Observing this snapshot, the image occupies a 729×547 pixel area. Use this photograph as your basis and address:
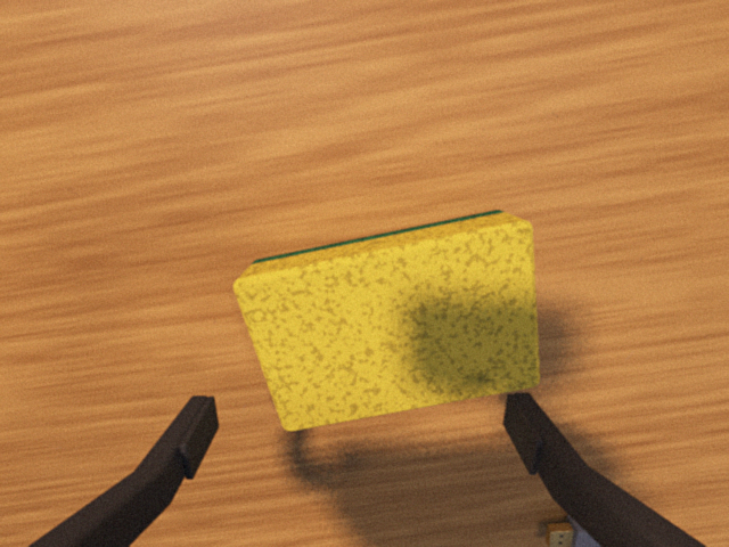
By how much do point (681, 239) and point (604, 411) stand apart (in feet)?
0.281

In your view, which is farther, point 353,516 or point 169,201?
point 353,516

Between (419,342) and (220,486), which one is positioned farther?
(220,486)

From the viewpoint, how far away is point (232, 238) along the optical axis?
0.138m

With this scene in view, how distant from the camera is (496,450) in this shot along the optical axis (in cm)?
17.6

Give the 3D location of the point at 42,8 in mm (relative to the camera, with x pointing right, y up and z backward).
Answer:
(-103, 85, -113)

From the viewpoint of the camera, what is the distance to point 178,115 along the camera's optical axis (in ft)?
0.406

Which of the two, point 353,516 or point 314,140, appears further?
point 353,516

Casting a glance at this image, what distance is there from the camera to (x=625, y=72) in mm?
122

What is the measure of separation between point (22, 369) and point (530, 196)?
0.228 metres

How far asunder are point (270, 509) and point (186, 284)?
130 millimetres

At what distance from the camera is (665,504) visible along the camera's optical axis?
19.1cm

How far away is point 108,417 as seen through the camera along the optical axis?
165mm

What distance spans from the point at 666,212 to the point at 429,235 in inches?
3.88

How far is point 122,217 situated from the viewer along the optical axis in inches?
5.31

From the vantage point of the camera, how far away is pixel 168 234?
0.137 m

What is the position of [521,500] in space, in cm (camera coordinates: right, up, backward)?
(8.4, -12.1, -18.8)
